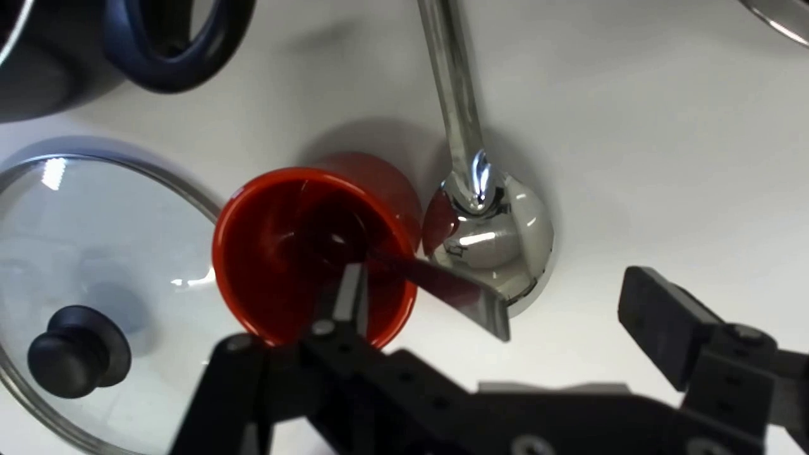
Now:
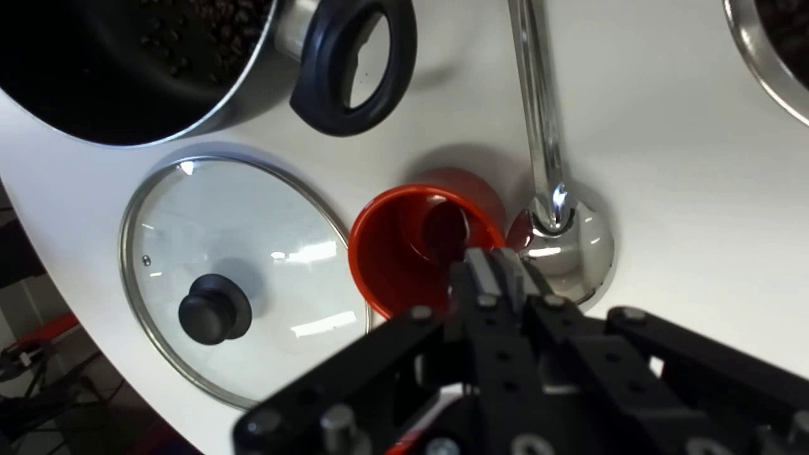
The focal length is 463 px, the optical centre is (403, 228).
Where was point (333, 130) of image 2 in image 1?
[162, 85]
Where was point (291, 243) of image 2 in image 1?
[175, 258]
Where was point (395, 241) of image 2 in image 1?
[294, 241]
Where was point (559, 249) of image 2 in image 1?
[491, 234]
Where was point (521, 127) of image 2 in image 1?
[434, 93]
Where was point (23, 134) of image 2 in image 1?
out of view
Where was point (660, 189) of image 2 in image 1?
[599, 155]
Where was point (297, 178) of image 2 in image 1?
[173, 176]
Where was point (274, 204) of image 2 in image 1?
[148, 211]
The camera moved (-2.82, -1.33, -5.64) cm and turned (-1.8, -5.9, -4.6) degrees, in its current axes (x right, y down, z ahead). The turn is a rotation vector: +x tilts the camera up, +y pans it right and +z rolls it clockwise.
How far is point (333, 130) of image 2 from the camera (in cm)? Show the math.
Match in image 1: (162, 85)
Lens distortion: small
Corrected for the turn = (162, 85) rotated by (1.8, 5.9, 4.6) degrees = (230, 59)
Disparity in x = 230 - 333 = -103 px
Pixels from centre = 230 - 403 = -173 px
Depth = (focal length * move right - pixels from centre * move ahead) / disparity = (463 * (-2.82) - (-173) * (-5.64)) / (-103) = (-1305.66 - 975.72) / (-103) = -2281.38 / (-103) = 22.1 cm
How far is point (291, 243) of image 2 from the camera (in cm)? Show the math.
Match in image 1: (175, 258)
Lens distortion: small
Corrected for the turn = (175, 258) rotated by (1.8, 5.9, 4.6) degrees = (231, 227)
Disparity in x = 231 - 291 = -60 px
Pixels from centre = 231 - 403 = -172 px
Depth = (focal length * move right - pixels from centre * move ahead) / disparity = (463 * (-2.82) - (-172) * (-5.64)) / (-60) = (-1305.66 - 970.08) / (-60) = -2275.74 / (-60) = 37.9 cm
